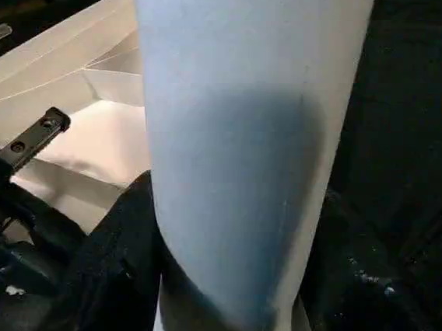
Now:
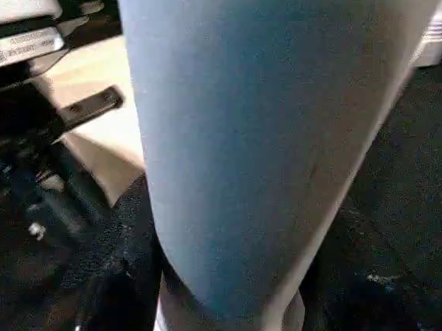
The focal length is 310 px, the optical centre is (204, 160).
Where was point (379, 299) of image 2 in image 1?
on the gripper
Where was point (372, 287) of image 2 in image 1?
on the gripper
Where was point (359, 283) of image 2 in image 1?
on the gripper
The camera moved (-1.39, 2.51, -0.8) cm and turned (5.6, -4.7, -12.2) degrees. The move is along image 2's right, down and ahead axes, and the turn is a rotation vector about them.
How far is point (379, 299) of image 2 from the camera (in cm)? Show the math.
Match in image 1: it moves with the camera, so can't triangulate
Estimated depth ~ 5.8 cm
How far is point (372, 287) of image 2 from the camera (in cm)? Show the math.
Match in image 1: it moves with the camera, so can't triangulate
Estimated depth ~ 5.9 cm
